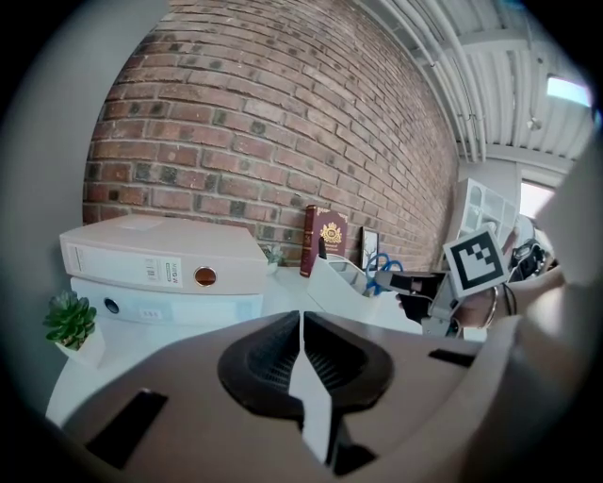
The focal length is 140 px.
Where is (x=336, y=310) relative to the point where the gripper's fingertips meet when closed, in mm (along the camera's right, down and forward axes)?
(68, 93, 166)

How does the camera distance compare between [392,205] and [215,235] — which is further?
[392,205]

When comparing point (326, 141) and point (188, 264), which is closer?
point (188, 264)

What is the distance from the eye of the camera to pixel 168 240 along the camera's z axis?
6.36 inches

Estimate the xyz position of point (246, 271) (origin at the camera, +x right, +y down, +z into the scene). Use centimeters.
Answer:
(-7.3, 4.1, 18.3)

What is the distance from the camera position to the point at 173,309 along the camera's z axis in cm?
15.0

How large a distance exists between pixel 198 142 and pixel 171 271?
1.113ft

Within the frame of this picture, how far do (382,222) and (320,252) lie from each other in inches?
21.18

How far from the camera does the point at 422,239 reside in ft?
3.62

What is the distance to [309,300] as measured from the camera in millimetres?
331

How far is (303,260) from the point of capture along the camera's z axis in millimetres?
449

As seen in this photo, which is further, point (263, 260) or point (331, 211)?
point (331, 211)

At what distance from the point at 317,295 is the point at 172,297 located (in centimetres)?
28.3

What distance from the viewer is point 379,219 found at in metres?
0.68

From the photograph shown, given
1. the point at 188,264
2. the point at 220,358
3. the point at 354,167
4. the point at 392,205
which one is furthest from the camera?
the point at 392,205

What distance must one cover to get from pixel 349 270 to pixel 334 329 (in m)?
0.31

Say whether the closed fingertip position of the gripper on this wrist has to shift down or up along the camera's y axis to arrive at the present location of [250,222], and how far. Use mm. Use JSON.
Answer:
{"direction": "up", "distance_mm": 109}

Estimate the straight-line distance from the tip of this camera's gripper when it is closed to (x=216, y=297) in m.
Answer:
0.14

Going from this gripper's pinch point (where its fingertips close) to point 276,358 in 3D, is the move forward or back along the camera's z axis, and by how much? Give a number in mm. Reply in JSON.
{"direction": "back", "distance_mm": 39}

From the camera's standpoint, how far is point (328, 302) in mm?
297

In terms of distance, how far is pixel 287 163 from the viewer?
40.2 centimetres

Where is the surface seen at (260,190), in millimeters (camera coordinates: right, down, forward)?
(-115, -147, 392)

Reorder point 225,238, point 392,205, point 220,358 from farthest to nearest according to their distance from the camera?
point 392,205 > point 225,238 > point 220,358

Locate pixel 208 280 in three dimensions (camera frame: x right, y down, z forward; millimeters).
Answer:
(-118, 51, 163)

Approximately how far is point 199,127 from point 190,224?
258 millimetres

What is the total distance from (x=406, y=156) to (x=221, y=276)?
3.436 ft

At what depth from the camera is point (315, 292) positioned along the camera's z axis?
0.34m
